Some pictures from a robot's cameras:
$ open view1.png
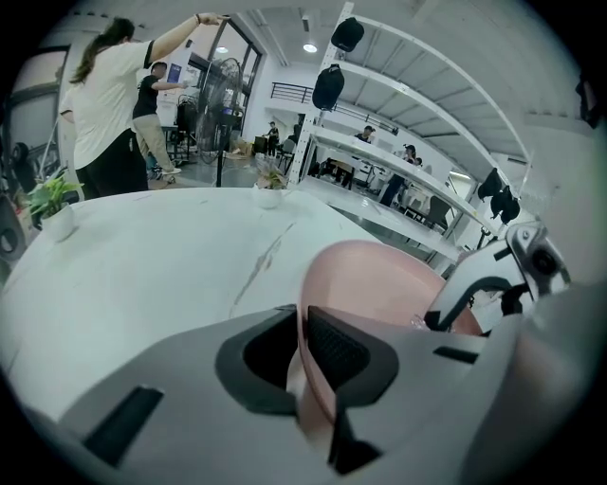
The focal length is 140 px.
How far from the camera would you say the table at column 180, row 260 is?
~12.8 cm
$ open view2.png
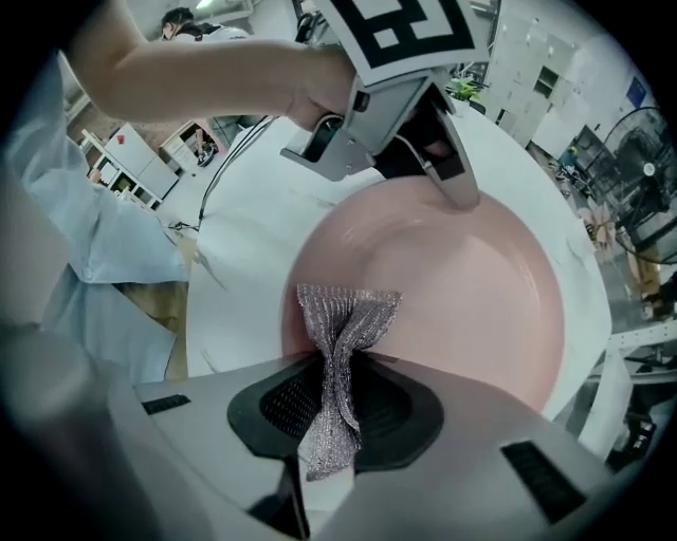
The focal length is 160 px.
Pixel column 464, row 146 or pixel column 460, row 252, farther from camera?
Pixel column 464, row 146
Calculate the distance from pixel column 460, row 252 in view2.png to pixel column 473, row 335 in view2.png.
~7.9 cm
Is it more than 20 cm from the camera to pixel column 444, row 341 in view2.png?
No
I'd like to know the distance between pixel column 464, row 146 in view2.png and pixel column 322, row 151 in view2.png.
~28.1 cm
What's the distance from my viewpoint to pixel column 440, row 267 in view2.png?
~13.2 cm
